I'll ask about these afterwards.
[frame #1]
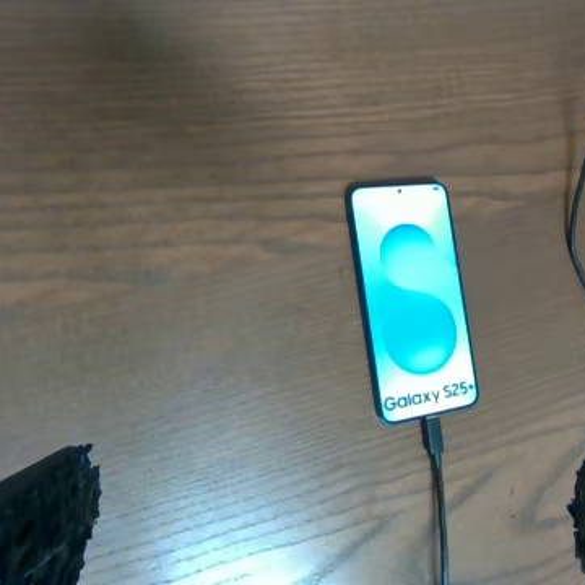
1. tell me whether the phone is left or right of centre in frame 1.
Right.
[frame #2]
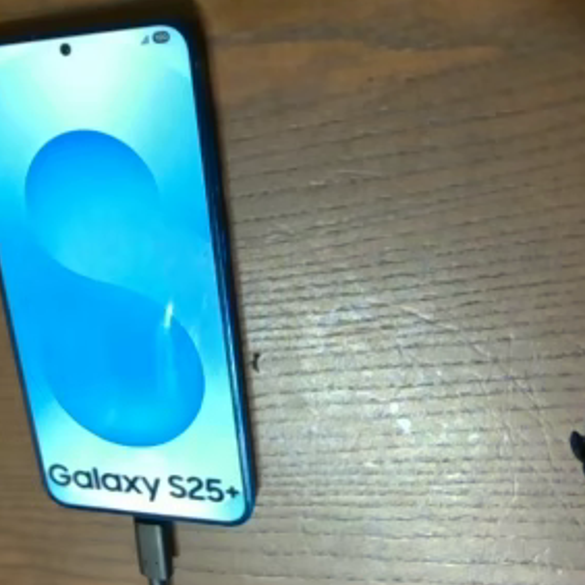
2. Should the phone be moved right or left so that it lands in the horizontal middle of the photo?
Right.
